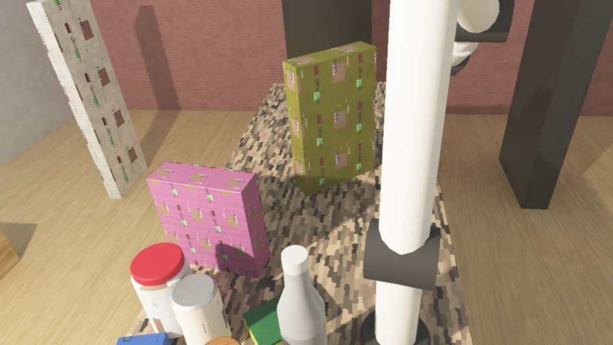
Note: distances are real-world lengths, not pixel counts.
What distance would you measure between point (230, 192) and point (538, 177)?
6.209 feet

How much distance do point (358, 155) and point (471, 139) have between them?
2.10m

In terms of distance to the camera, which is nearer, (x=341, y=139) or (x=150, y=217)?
(x=341, y=139)

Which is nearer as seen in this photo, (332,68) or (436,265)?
(436,265)

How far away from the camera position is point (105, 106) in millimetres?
2297

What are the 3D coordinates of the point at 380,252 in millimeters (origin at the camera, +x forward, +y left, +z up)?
(459, -85, -92)

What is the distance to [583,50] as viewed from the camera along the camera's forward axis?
1654 mm

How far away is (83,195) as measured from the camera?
253.9cm

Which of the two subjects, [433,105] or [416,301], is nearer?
[433,105]

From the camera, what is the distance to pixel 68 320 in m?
1.75

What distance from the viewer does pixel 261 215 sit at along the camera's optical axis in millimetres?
706

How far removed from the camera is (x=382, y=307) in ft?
1.71

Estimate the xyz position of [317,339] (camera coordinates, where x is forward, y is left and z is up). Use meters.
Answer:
(0.499, -0.014, -0.208)

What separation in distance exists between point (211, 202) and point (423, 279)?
1.170 feet

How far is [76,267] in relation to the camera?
6.596ft

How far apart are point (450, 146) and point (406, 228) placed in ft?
8.05

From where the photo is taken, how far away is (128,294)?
1.84m
